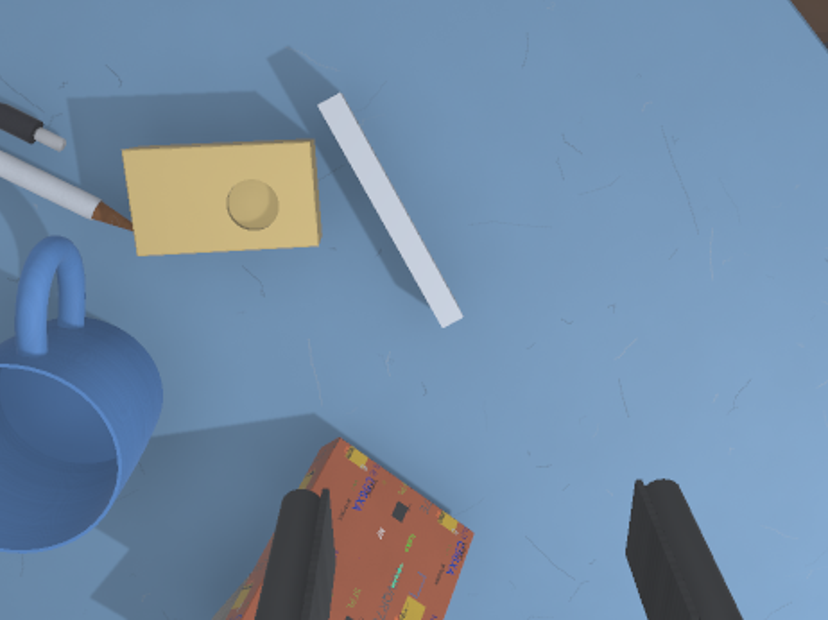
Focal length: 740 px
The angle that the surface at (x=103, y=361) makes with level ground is 89°.
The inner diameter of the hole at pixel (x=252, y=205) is 20 millimetres.
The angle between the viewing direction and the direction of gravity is 16°.
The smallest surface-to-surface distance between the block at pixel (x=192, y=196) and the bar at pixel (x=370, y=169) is 9 millimetres.
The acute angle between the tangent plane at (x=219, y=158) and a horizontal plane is 0°.
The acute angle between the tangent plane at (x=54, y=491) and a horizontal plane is 88°.
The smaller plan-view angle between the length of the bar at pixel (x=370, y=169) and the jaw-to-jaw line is 63°.
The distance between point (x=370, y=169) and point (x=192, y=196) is 69 millimetres.
